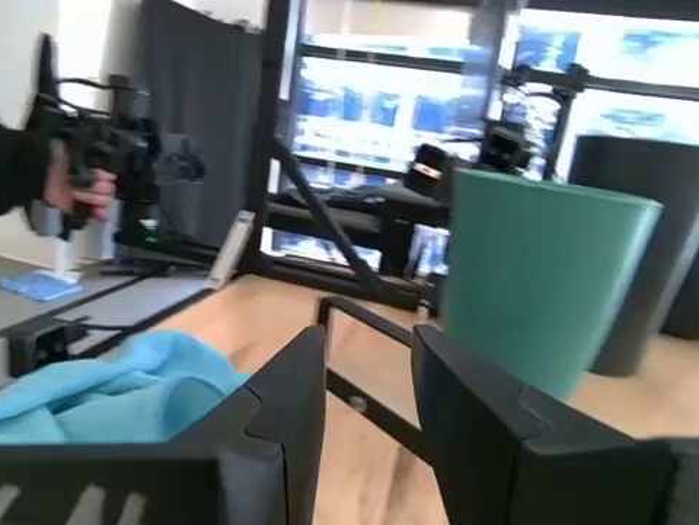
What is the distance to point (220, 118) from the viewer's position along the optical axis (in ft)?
11.335

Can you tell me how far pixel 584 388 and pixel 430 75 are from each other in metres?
3.660

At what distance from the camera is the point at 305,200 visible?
2.553 feet

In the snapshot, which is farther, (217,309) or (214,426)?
(217,309)

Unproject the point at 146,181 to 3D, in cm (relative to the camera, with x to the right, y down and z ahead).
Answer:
(-37.7, -15.0, 85.8)

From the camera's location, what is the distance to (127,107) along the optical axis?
0.795 meters

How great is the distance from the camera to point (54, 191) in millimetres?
753

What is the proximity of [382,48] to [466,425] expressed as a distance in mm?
3921

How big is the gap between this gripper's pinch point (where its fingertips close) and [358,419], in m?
0.364

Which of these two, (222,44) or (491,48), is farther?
(222,44)

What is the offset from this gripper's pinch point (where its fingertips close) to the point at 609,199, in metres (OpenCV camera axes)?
(0.084, -0.041, 0.057)

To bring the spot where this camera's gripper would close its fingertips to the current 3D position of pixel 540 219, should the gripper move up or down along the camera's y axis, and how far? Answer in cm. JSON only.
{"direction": "up", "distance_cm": 3.4}

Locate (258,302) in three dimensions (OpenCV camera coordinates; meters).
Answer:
(-0.136, 0.059, 0.697)

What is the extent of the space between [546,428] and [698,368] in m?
0.324

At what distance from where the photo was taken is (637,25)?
145.02 inches

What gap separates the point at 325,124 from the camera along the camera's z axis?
12.285ft

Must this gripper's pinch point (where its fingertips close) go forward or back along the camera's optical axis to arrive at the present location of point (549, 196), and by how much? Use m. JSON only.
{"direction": "forward", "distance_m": 0.059}

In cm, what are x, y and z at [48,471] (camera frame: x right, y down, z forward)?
(-2.2, 1.5, 3.3)

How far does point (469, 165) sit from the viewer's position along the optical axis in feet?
1.952

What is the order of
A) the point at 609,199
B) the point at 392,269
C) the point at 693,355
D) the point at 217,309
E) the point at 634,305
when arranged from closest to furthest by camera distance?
the point at 609,199, the point at 634,305, the point at 693,355, the point at 217,309, the point at 392,269

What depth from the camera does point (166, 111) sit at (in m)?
3.097

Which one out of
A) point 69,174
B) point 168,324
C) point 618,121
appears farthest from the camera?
point 618,121

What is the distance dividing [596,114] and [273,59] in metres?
3.772

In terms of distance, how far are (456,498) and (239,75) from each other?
3.857 meters

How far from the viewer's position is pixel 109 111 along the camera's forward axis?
78.4cm

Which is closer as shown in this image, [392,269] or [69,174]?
[69,174]

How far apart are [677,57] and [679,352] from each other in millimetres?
4381
